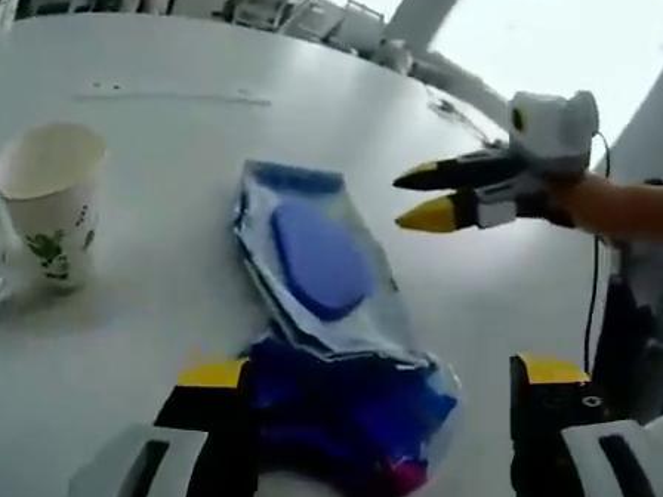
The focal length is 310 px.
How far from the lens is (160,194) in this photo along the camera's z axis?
0.763 feet

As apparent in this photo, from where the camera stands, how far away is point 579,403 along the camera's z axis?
2.41 inches

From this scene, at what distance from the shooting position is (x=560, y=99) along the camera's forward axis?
0.184 metres

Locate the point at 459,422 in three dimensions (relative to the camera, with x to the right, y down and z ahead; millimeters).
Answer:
(90, 132, 194)

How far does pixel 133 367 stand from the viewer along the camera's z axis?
142 millimetres

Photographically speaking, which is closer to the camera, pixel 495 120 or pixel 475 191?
pixel 475 191

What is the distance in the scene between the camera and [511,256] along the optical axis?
41.6 centimetres

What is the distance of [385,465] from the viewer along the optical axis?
14.2cm

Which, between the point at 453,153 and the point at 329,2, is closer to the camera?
the point at 453,153

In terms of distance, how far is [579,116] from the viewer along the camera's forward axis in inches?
6.77

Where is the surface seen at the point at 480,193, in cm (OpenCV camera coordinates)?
(11.8, -4.4, 22.8)

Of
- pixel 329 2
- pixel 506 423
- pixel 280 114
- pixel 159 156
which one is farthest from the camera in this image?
pixel 329 2

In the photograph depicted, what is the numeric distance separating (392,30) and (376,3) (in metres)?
0.598

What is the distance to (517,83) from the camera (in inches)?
70.98

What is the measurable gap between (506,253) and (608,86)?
2.049 metres

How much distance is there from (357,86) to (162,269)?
0.694m

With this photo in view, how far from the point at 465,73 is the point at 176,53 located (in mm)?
2371

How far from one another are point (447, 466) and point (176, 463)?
0.185m

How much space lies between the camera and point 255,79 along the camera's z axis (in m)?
0.483

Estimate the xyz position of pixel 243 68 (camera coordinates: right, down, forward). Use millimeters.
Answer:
(-175, -328, 502)

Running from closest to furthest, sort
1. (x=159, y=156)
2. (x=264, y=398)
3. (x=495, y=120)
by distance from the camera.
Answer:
(x=264, y=398) < (x=159, y=156) < (x=495, y=120)

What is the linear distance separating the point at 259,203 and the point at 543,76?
94.47 inches

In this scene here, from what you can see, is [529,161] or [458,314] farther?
[458,314]
